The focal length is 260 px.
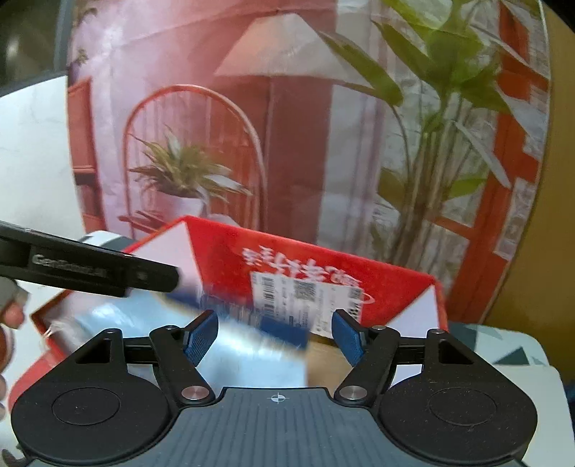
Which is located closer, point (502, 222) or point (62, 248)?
point (62, 248)

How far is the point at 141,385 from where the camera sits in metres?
0.05

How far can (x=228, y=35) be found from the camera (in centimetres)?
38.4

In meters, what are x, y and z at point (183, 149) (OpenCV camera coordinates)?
(-0.201, -0.221, 0.538)

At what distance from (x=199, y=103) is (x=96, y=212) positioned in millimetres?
564

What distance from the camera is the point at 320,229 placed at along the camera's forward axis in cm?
51.2

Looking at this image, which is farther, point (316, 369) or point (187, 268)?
point (187, 268)

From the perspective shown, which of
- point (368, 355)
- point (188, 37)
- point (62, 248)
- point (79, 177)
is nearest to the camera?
point (368, 355)

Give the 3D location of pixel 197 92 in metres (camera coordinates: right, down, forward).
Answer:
(-0.160, -0.323, 0.463)

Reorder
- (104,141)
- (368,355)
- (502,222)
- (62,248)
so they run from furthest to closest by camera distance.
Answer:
(104,141) > (502,222) > (62,248) > (368,355)

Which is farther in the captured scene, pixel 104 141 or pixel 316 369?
pixel 104 141

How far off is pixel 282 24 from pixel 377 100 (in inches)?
8.54

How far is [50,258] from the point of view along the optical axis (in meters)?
0.11

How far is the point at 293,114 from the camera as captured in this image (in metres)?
0.43

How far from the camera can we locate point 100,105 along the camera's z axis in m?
0.56

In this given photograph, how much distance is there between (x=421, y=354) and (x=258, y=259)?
0.24m

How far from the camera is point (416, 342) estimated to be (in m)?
0.08

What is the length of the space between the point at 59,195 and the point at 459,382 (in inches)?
50.82

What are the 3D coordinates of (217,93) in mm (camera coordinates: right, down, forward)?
(-113, -305, 452)

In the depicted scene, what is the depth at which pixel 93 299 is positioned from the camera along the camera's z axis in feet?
0.69

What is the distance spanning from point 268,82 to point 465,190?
392 millimetres

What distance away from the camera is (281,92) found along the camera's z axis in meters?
0.41

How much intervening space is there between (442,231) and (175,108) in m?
0.59
